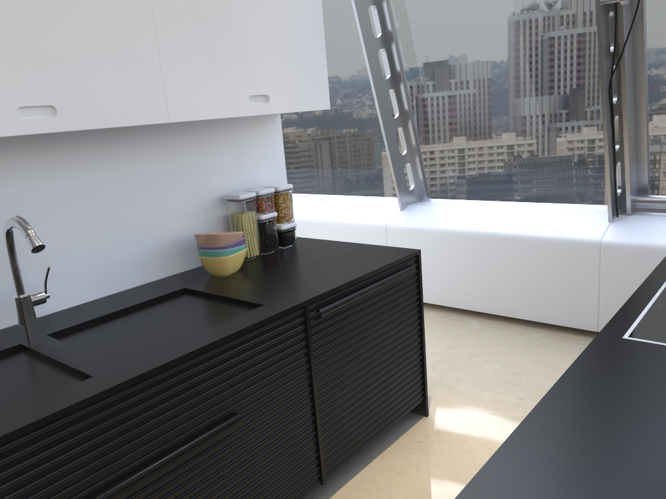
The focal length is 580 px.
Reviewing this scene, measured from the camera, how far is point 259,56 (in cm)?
243

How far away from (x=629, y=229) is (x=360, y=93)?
2.23m

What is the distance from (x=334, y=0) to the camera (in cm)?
429

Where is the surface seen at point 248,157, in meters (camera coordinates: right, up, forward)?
(-0.42, 0.46, 2.89)

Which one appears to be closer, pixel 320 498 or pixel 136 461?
pixel 136 461

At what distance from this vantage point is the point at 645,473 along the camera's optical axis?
1.01 m

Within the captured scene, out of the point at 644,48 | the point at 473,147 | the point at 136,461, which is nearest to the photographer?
the point at 136,461

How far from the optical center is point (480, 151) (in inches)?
165

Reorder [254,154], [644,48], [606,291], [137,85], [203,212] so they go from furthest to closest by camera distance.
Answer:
1. [606,291]
2. [644,48]
3. [254,154]
4. [203,212]
5. [137,85]

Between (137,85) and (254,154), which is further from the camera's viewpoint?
(254,154)

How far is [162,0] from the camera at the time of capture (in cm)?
206

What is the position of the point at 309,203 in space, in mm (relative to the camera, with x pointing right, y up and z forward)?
(-208, 419, 5202)

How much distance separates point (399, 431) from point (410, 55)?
105 inches

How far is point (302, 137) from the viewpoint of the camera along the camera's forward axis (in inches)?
205

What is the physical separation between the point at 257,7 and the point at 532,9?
1.93 metres

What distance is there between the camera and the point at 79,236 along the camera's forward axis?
2.26m

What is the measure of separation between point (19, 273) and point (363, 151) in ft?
11.0

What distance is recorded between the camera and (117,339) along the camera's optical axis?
191 cm

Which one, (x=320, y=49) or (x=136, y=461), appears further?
(x=320, y=49)

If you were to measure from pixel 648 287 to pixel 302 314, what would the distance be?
3.87 feet

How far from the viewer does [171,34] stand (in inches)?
82.8

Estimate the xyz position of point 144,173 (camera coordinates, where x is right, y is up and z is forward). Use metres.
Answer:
(-0.80, 0.32, 2.45)

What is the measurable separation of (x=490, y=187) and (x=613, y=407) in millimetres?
3228
